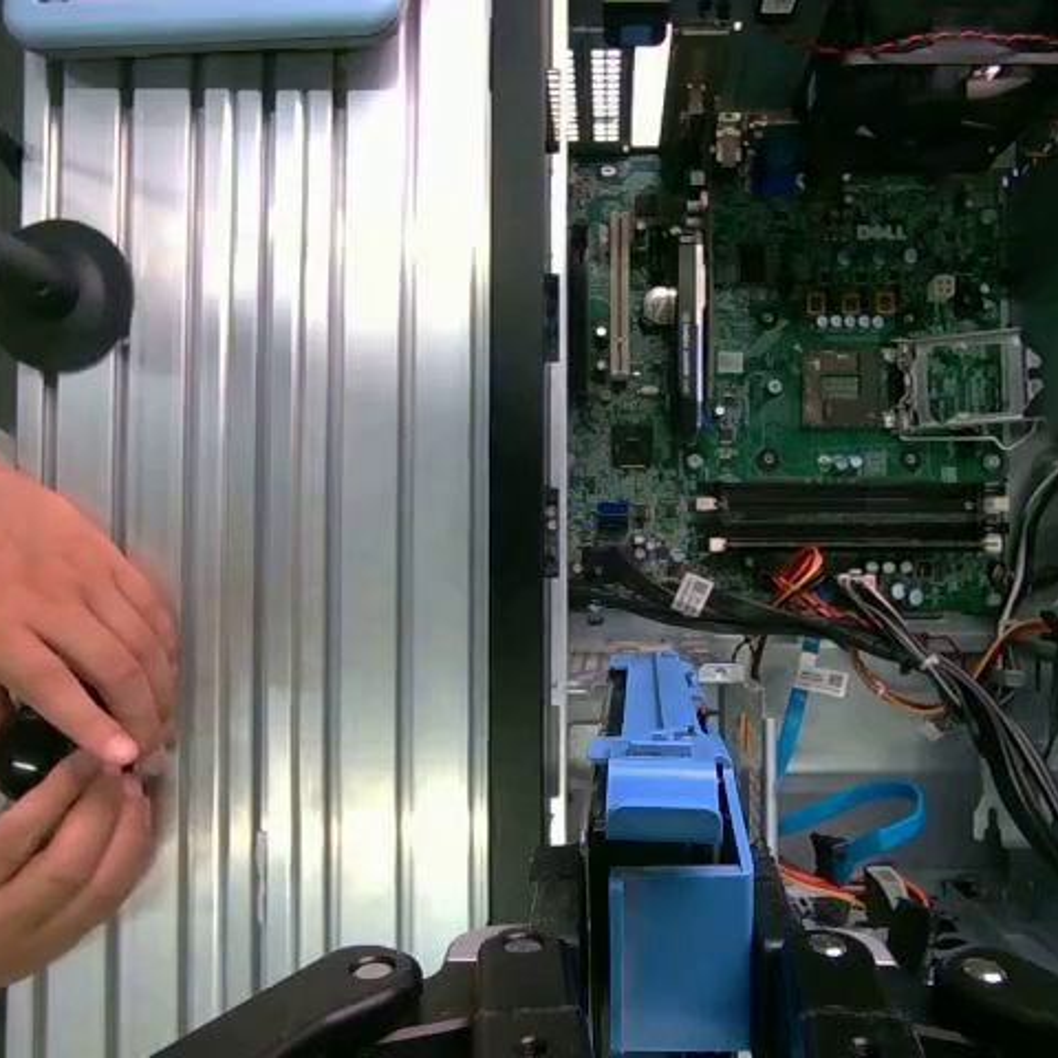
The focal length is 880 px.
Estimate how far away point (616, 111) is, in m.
0.420
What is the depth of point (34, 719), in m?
0.427
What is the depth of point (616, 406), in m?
0.460
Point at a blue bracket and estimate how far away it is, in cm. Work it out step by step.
Position in the image: (684, 898)
Opposite edges: (605, 854), (750, 850)
Size in pixels = sqrt((750 - 605)^2 + (854 - 850)^2) = 145 px
Real size: about 2.2 cm
Distance = focal length * real size / size in pixels = 880 * 2.2 / 145 = 13.4 cm
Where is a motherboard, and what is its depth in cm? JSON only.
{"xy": [792, 353], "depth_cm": 46.1}
